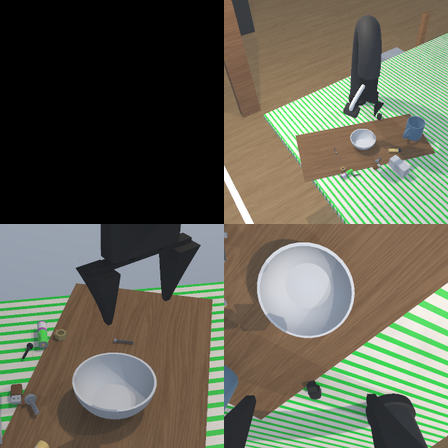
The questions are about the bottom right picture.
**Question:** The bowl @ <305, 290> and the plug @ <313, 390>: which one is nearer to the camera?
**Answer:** The bowl, by the look of it.

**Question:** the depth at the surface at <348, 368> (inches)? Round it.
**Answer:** I'd estimate 12 in.

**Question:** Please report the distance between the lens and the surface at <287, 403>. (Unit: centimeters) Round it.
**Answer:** Its depth is about 35 cm.

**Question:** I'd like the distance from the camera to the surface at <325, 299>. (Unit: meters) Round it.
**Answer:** Its depth is about 0.24 m.

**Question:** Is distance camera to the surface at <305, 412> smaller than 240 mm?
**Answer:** No.

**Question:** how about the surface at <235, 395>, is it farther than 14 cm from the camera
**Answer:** Yes.

